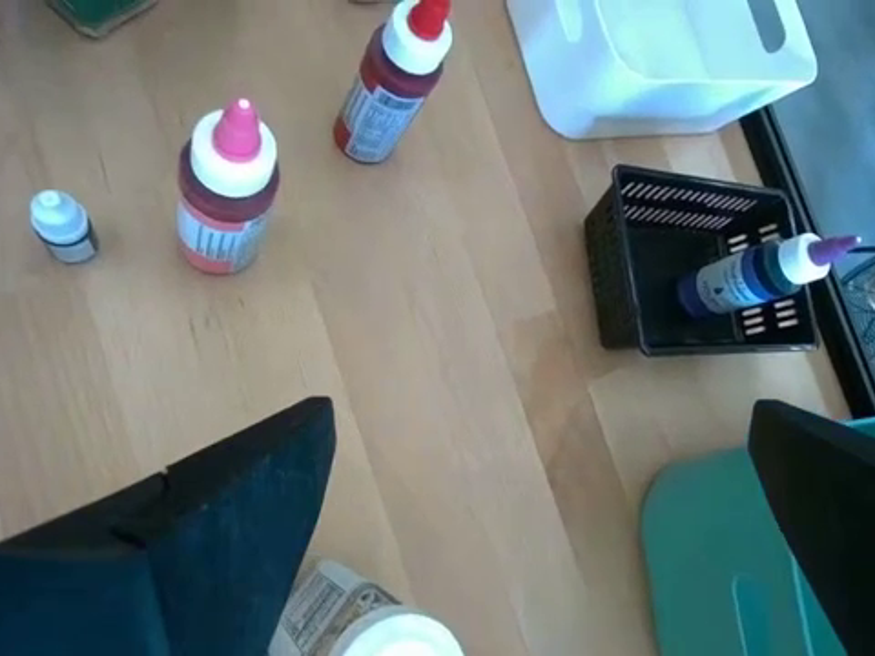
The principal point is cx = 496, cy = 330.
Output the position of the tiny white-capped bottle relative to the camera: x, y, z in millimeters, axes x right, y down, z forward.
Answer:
(-164, -40, 223)
